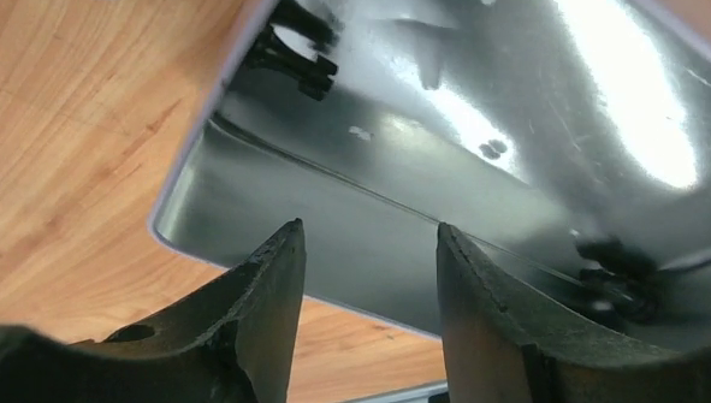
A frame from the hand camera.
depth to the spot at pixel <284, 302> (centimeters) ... 11.4
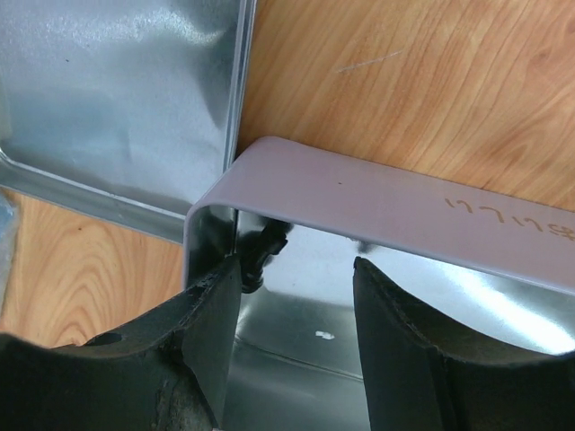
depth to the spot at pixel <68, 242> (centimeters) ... 19.9
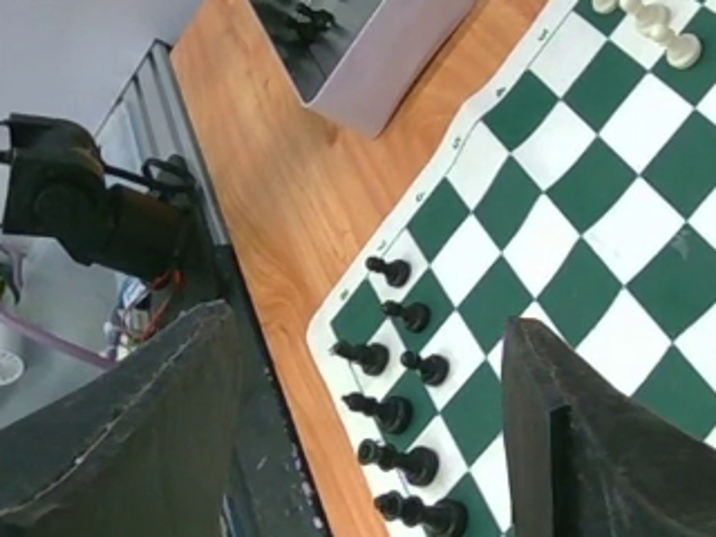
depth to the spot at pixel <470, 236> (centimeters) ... 48.9
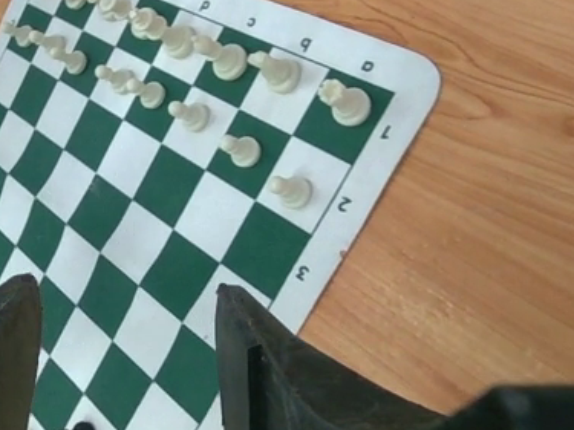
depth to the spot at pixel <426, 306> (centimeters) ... 29.0
